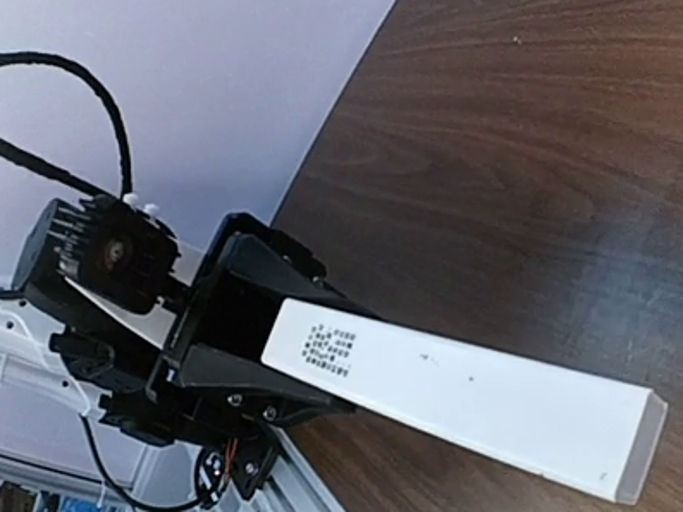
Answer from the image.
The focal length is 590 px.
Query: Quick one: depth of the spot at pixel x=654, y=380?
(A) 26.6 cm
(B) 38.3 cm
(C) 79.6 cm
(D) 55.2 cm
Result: A
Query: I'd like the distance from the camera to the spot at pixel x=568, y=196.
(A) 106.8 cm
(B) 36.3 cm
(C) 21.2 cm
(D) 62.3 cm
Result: B
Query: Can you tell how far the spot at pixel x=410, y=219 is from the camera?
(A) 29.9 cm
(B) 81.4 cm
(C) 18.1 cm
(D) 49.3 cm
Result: D
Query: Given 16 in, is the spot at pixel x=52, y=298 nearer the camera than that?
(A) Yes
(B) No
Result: A
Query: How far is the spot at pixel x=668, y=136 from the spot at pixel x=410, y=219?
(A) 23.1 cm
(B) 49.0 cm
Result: A
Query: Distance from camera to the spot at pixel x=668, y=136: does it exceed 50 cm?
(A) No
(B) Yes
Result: A
